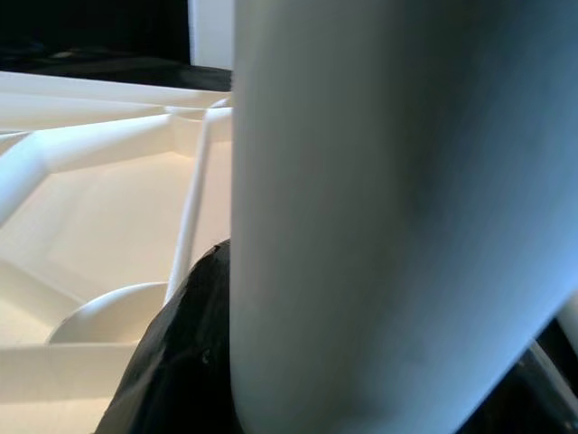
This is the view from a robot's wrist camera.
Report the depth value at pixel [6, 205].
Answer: 8.0 in
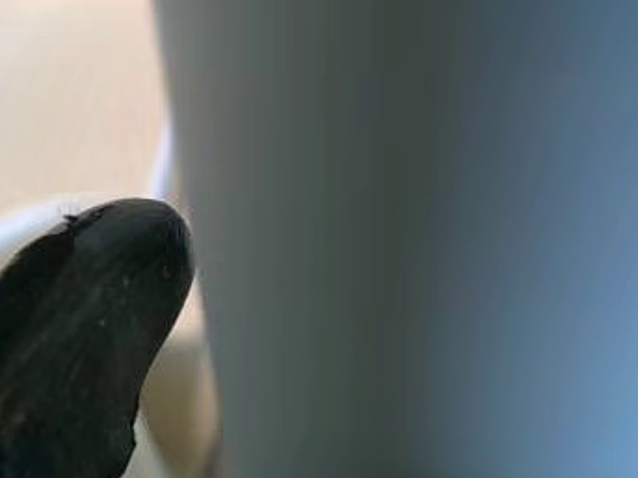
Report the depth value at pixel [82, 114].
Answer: 8.2 in
